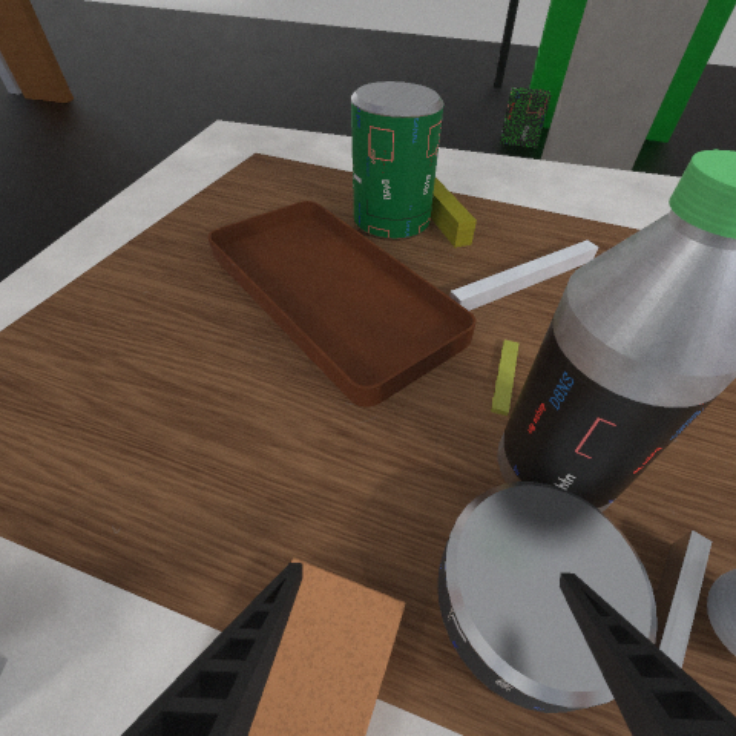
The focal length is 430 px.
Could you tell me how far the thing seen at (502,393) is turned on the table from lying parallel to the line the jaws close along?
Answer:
about 75°
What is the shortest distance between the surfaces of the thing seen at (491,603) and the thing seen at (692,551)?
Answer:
about 6mm
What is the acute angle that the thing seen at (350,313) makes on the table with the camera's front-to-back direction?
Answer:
about 38°
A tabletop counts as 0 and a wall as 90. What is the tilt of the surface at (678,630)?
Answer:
about 0°
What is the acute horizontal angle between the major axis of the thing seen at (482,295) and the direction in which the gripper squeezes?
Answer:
about 34°
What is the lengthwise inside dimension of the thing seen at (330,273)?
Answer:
about 216mm
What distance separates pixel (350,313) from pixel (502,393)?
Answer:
about 127mm
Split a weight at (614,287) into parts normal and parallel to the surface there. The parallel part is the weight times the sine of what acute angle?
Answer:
about 58°
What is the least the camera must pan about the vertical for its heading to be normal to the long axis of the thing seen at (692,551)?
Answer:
about 50°
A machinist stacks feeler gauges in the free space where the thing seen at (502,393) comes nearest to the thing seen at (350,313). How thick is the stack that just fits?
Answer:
about 23mm
